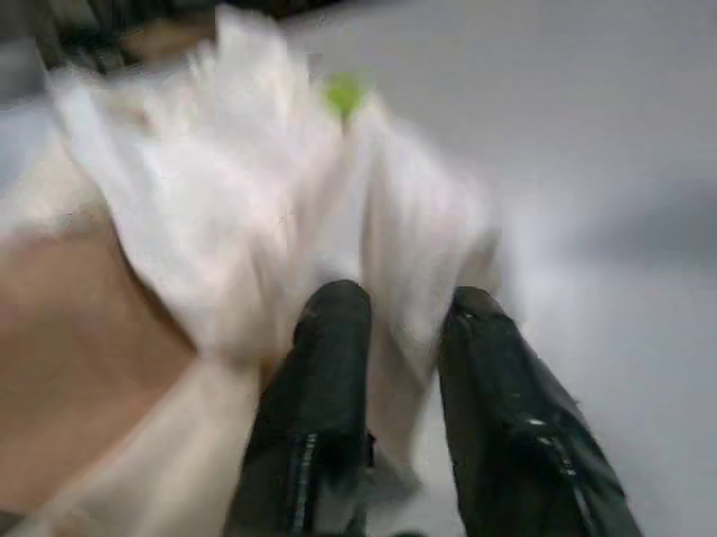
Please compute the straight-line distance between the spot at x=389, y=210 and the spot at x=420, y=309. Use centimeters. 2.7
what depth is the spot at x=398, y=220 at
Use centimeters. 10.0
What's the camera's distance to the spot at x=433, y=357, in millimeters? 86
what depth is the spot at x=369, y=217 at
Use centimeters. 10.7
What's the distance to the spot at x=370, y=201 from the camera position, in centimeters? 10.9
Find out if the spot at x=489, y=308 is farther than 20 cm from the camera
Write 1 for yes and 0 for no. 0
